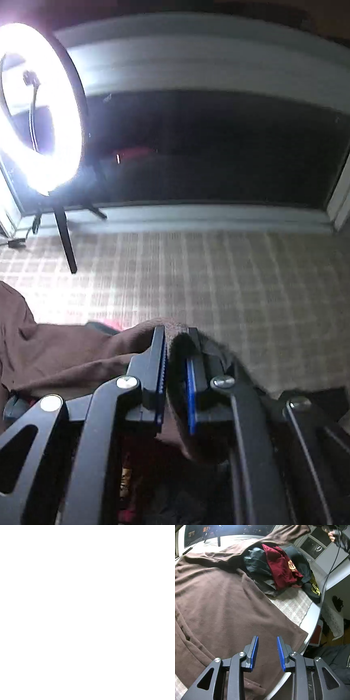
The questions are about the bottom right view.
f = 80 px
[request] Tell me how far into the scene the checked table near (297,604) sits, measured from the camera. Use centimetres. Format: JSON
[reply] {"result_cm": 28.2}
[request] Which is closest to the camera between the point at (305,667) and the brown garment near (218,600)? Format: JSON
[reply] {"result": "point at (305,667)"}
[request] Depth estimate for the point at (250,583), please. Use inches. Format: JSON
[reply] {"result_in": 8.6}
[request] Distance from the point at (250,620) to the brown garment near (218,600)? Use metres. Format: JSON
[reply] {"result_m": 0.092}
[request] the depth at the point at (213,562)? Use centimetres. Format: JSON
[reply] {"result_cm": 20.9}
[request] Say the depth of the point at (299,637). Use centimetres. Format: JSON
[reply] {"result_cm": 21.0}
